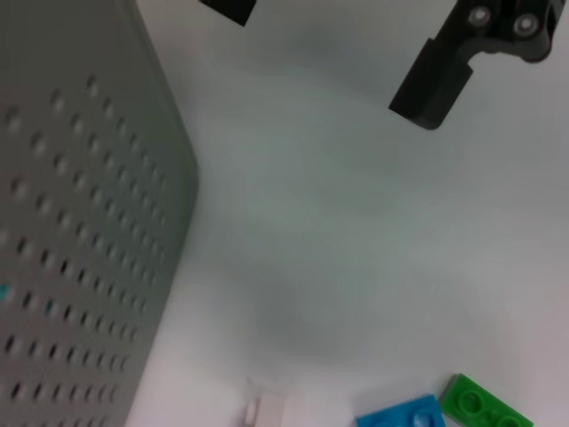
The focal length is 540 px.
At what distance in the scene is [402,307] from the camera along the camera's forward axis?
0.223m

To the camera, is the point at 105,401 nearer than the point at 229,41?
Yes

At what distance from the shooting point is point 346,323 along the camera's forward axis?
0.730 feet

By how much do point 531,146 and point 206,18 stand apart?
0.165m

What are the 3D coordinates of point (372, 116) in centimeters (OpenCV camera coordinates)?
(4.3, -4.7, 25.0)

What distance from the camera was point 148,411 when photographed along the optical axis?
217mm

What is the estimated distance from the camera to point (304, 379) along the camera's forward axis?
21.7 centimetres

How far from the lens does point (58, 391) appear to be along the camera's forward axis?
5.80 inches

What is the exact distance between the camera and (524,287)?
0.730 ft

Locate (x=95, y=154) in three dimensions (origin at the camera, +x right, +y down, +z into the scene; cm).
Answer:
(-4.6, -1.6, 13.8)

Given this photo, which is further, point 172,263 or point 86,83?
point 172,263

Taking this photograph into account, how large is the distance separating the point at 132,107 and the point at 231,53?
125 mm

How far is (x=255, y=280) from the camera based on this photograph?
0.754 feet

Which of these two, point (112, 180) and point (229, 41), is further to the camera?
point (229, 41)

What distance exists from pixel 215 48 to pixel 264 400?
0.166 metres

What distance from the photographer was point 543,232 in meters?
0.229

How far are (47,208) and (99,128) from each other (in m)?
0.026
